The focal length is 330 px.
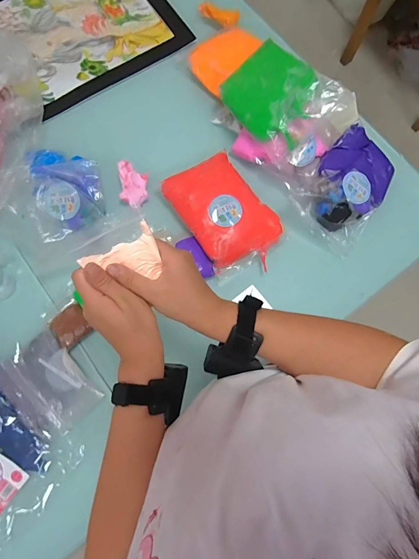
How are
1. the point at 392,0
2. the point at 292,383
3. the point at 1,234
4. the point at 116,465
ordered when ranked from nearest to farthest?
the point at 292,383, the point at 116,465, the point at 1,234, the point at 392,0

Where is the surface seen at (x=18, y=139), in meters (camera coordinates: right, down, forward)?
(-0.419, -0.308, 0.715)

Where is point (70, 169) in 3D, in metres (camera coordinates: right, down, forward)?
(-0.305, -0.242, 0.715)

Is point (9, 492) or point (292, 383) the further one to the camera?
point (9, 492)

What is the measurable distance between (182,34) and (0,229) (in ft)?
2.173

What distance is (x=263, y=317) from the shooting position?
0.367m

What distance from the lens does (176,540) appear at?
0.620ft

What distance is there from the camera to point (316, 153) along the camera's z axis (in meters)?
0.715

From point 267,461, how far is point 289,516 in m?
0.035

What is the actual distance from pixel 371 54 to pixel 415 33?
35.0 centimetres

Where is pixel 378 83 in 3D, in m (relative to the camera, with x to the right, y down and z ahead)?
(0.838, -0.970, 1.614)

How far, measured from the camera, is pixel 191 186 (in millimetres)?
690

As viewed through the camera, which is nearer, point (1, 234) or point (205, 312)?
point (205, 312)

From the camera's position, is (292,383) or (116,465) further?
(116,465)

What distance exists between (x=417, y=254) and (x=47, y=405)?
0.891m

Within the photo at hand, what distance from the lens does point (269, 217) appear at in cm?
69.8

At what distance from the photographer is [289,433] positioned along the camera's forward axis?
220 millimetres

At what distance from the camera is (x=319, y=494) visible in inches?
7.12

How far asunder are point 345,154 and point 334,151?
0.023 meters

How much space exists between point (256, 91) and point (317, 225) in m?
0.306

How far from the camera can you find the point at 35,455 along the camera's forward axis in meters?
0.606

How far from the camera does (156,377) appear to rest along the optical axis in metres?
0.356

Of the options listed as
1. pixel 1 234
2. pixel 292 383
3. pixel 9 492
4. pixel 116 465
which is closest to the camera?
pixel 292 383
